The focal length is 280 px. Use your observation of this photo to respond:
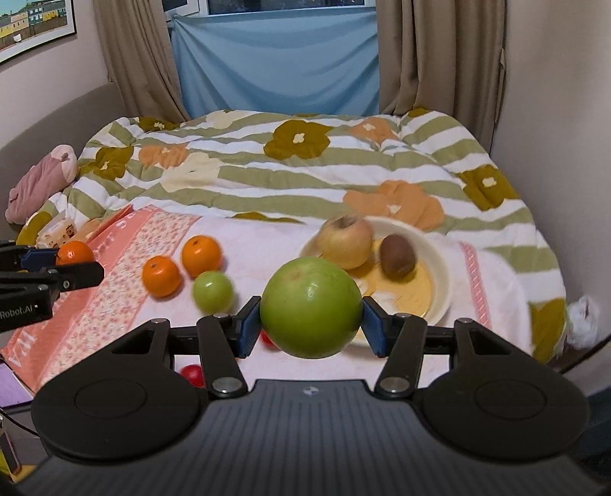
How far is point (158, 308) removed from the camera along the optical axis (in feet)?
1.113

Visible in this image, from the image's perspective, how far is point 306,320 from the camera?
11.2 cm

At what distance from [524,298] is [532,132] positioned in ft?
3.195

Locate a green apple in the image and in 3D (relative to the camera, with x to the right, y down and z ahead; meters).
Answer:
(311, 307), at (0.001, 0.029, 0.113)

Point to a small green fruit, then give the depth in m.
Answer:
(213, 292), 0.307 m

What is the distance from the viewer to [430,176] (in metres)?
0.797

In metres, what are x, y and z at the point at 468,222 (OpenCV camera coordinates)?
(0.426, -0.033, 0.676)

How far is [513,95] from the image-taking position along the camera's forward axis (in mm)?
923

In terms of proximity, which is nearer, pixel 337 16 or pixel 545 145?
pixel 545 145

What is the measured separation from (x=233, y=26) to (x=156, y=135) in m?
0.716

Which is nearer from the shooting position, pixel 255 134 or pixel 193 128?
pixel 255 134

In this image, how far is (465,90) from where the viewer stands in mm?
1093

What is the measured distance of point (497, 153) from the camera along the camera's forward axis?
45.93 inches

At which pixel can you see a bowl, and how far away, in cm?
[439,275], 33.2 cm

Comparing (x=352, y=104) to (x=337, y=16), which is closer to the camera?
(x=337, y=16)

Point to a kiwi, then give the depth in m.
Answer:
[398, 255], 0.339 m

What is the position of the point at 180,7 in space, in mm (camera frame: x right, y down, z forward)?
(-725, -1282, 1091)

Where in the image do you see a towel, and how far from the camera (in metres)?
(244, 244), 0.423 metres

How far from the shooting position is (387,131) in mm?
1116

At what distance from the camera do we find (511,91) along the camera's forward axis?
93.7 centimetres

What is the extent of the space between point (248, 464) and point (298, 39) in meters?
1.579

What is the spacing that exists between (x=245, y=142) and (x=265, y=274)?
0.824 metres
